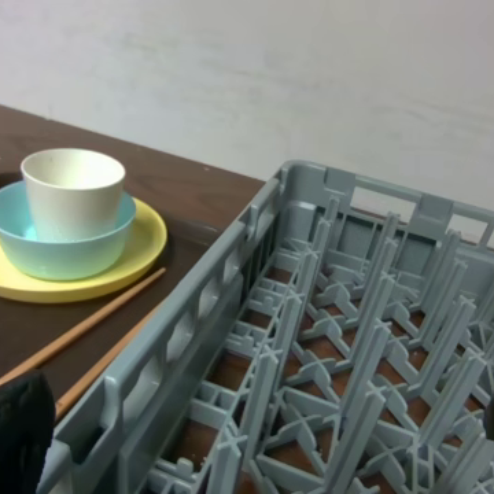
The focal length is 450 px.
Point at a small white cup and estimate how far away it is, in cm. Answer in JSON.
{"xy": [73, 177], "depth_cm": 37.3}
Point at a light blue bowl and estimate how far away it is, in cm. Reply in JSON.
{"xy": [73, 260], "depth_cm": 35.0}
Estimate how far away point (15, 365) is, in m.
0.291
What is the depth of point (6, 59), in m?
0.685
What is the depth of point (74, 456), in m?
0.166
